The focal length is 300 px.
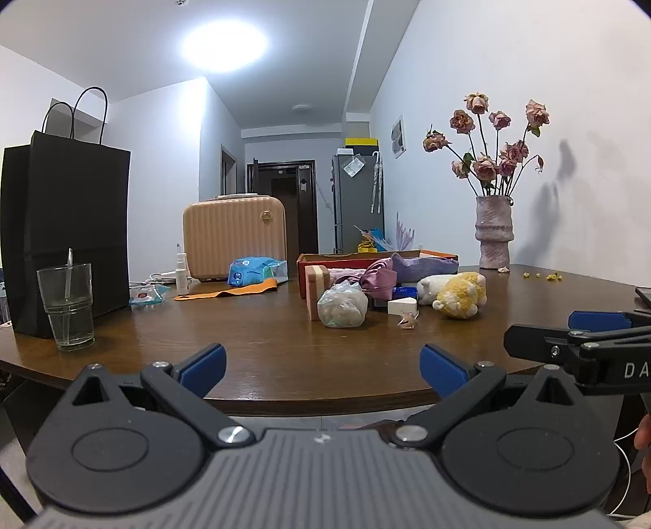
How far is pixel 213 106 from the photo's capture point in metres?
3.129

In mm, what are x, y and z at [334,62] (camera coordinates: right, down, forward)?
(110, -2247, 2720)

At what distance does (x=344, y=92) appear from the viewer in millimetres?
3483

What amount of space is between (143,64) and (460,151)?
3.054 m

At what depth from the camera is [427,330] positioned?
1.192 ft

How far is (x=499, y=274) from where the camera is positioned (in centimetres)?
76.6

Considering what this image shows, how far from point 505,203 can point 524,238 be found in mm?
256

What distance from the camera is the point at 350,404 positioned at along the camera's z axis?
0.722 feet

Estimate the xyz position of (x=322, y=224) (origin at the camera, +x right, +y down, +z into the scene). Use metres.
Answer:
(-0.040, -0.781, 5.058)

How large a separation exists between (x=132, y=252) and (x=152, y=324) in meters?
3.083

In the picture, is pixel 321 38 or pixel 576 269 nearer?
pixel 576 269

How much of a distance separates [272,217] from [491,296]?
1.980 ft

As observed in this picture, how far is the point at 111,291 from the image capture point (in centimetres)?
48.1

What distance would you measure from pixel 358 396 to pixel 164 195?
3.252 metres

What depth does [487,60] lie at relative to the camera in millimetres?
966

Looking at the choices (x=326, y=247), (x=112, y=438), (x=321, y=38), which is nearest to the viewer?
(x=112, y=438)

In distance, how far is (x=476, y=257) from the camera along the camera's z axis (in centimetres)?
141.1

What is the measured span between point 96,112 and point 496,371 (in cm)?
410.6

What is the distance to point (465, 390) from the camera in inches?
3.03

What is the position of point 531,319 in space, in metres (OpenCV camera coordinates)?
(0.297, 0.069, 0.358)

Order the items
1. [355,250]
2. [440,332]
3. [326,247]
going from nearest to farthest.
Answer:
[440,332]
[355,250]
[326,247]

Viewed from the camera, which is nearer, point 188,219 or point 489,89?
point 188,219

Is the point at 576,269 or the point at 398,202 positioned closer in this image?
the point at 576,269
